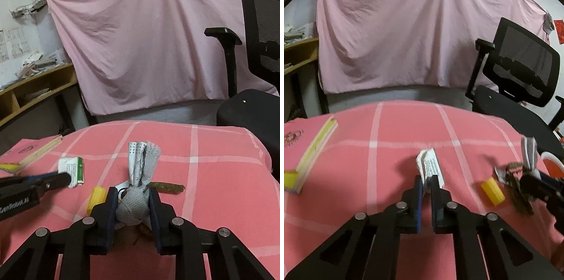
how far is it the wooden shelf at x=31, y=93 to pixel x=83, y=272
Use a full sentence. The wooden shelf at x=31, y=93 and pixel x=83, y=272 sit about 1007 mm from each other.
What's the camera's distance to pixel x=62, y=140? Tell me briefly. The distance from the camera to pixel x=62, y=140 is 326 mm.
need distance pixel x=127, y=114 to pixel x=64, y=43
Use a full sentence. In the real scene, pixel x=127, y=114 and pixel x=64, y=43 are separated by 700 mm, point to point.
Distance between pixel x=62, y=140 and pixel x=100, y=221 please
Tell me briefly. Going straight from pixel x=62, y=140 to pixel x=100, y=221 covers 299 mm.
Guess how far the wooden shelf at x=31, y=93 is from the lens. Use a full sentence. The camera depth at the wooden shelf at x=31, y=93 is 746 mm.
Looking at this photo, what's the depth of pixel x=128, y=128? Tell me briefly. The camera's distance to pixel x=128, y=128 comes out to 275 mm.
